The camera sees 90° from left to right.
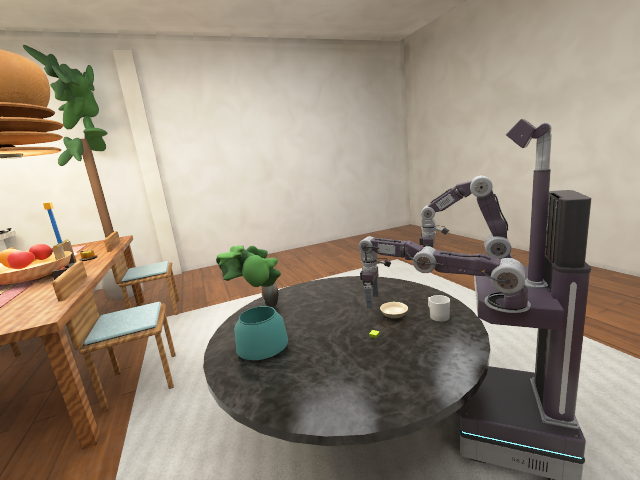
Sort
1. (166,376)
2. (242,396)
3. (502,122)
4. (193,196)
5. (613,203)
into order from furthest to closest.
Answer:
(193,196)
(502,122)
(613,203)
(166,376)
(242,396)

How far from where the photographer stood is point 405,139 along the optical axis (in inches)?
219.73

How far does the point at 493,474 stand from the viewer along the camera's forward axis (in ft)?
4.412

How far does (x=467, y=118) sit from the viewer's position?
436.0 centimetres

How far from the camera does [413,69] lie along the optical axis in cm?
513.3

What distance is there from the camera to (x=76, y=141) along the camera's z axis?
328.7 centimetres

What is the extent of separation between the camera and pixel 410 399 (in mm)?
1179

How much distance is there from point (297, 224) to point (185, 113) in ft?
7.210

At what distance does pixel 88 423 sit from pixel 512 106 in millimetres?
4764

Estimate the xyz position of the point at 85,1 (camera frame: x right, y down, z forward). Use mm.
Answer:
(-2245, -2283, 3073)

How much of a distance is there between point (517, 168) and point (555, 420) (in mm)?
3321

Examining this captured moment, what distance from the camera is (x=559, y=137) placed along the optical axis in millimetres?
3349

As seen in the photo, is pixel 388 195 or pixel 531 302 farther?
pixel 388 195

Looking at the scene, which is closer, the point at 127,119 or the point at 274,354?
the point at 274,354

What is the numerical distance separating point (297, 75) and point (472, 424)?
4.712 metres

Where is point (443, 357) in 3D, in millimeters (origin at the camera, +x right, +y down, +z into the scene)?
(535, 509, 1390)

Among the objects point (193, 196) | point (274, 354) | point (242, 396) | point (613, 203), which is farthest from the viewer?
point (193, 196)

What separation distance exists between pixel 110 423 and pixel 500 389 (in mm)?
2139

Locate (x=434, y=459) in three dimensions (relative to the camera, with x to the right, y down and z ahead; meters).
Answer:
(0.512, 0.982, 1.437)

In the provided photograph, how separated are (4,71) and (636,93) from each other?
190.47 inches

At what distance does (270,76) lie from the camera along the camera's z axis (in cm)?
455.4

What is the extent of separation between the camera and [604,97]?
293.7 cm

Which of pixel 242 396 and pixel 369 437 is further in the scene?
pixel 242 396
